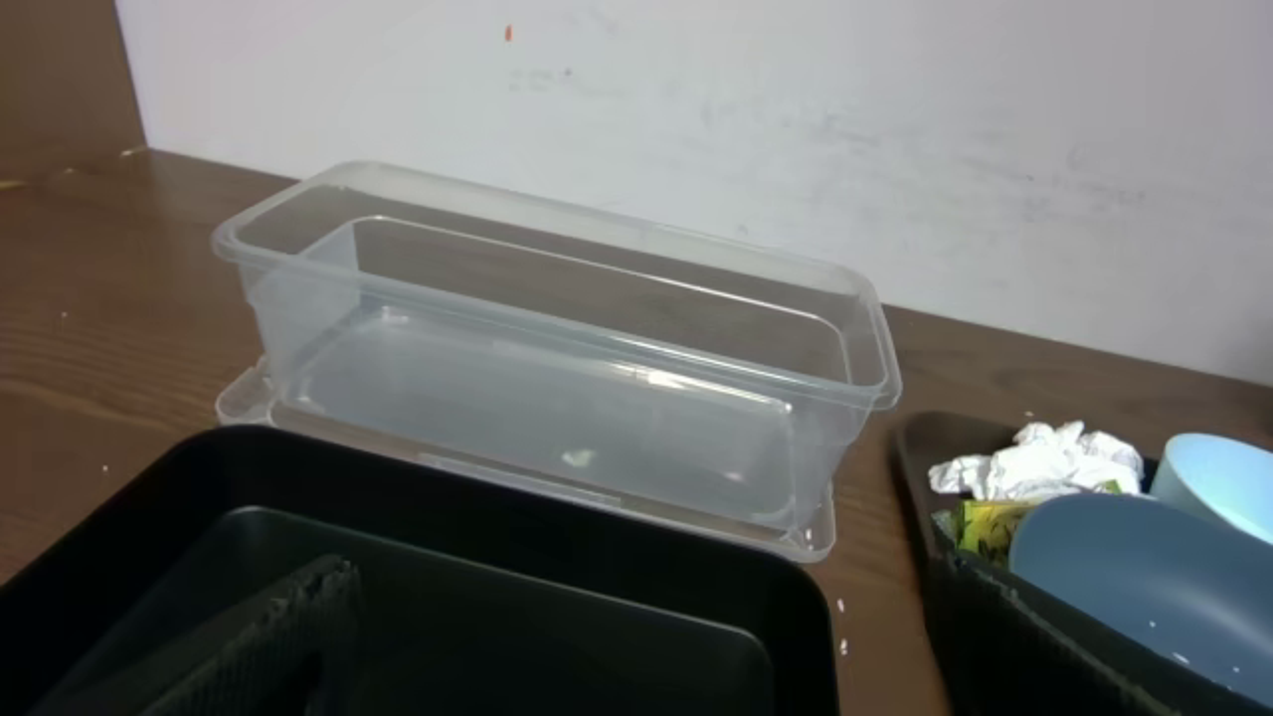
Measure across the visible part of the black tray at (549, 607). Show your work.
Actual span ≈ 26.7 cm
Edge pixels: (26, 570), (798, 570)
Apparent span = 798 - 26 = 772 px
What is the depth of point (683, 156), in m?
0.57
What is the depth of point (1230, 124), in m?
0.51
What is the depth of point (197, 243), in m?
0.49
